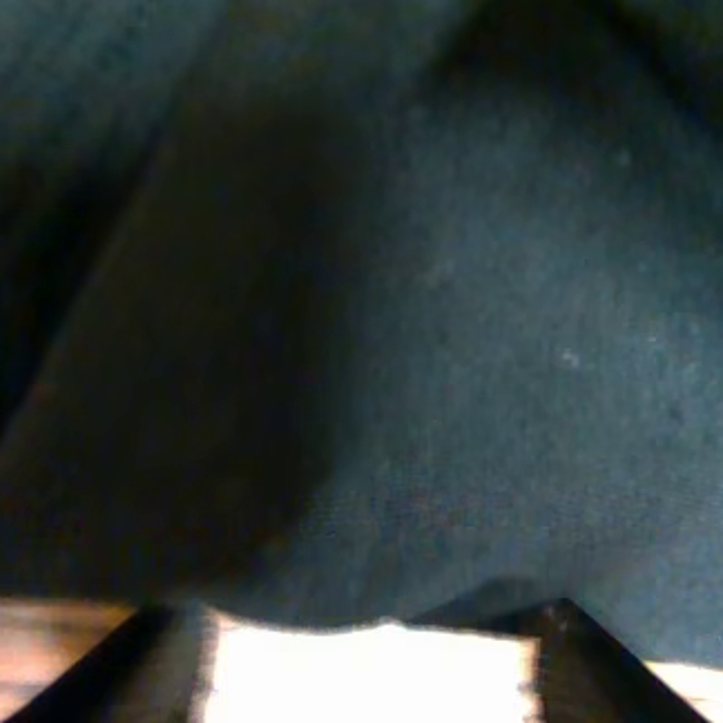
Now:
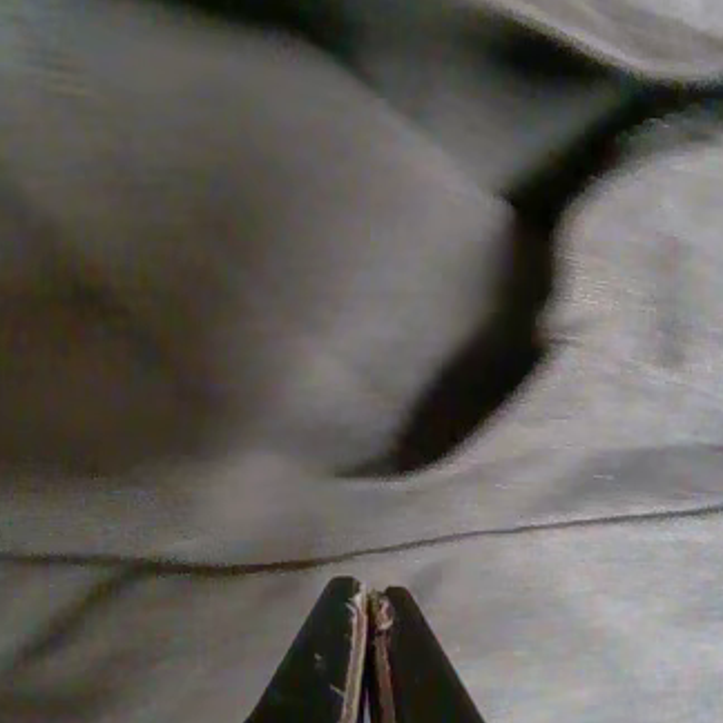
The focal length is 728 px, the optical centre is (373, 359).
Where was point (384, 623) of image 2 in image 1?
on the gripper
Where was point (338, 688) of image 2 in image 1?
on the gripper
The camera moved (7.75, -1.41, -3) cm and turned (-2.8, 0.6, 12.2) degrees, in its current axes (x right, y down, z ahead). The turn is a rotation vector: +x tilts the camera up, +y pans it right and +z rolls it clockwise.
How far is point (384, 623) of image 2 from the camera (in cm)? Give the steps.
Match in image 1: it moves with the camera, so can't triangulate
Depth ≈ 7.9 cm
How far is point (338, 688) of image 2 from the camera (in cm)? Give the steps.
Match in image 1: it moves with the camera, so can't triangulate
Depth ≈ 6.5 cm
